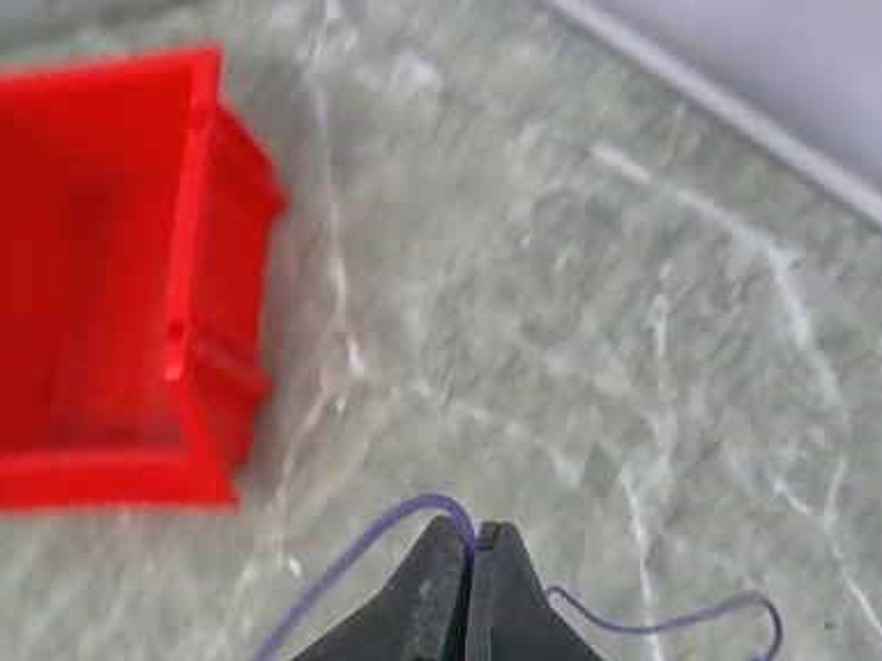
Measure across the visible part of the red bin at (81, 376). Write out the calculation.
True span: about 18.0 cm
Edges: (77, 505), (112, 64)
Span in the image = sqrt((112 - 77)^2 + (505 - 64)^2) = 442 px
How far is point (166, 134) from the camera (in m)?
0.43
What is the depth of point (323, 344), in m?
0.44
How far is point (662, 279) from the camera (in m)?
0.42
